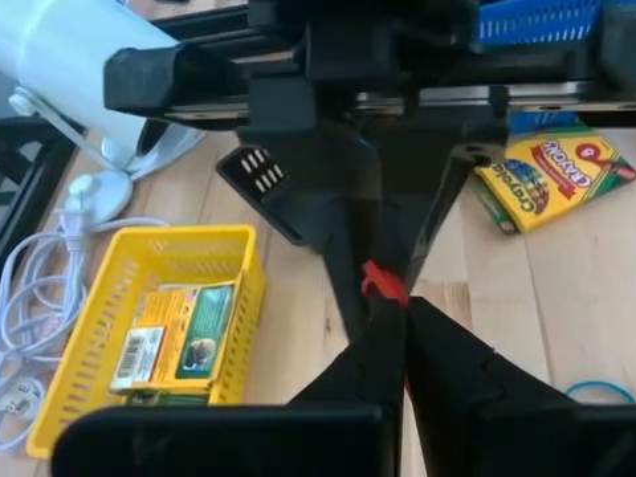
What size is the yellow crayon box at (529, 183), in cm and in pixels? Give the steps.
True size ≈ 10.8 cm
Opposite edges: (484, 205), (609, 145)
Apparent size = √((609 - 484)² + (205 - 145)²) = 139 px
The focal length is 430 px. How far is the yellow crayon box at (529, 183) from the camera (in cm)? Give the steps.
Depth = focal length × true size / apparent size = 430 × 10.8 / 139 = 33.4 cm
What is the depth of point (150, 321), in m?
0.30
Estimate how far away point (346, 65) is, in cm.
11.4
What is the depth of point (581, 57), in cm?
10.6
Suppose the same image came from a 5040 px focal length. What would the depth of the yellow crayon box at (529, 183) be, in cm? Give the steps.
Depth = focal length × true size / apparent size = 5040 × 10.8 / 139 = 391.6 cm
